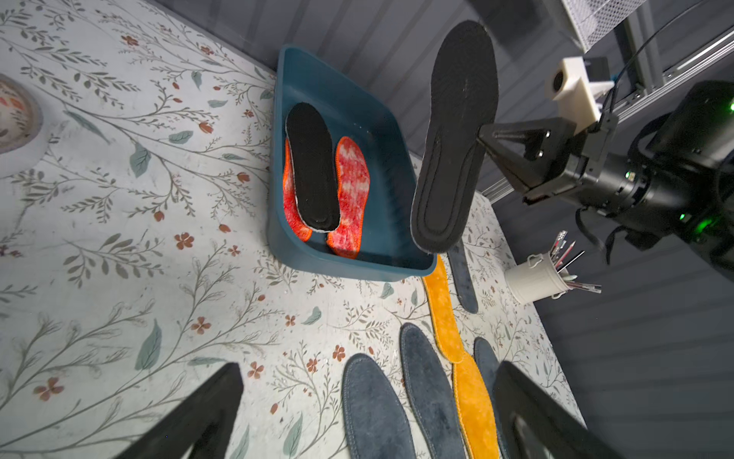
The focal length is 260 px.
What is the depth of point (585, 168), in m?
0.219
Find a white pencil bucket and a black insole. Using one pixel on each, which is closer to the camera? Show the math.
White pencil bucket: at (533, 279), depth ≈ 61.9 cm
Black insole: at (312, 152), depth ≈ 38.4 cm
Compare the depths: 38.4 < 61.9
Closer to the camera: black insole
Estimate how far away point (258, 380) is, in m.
0.235
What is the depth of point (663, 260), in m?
0.563
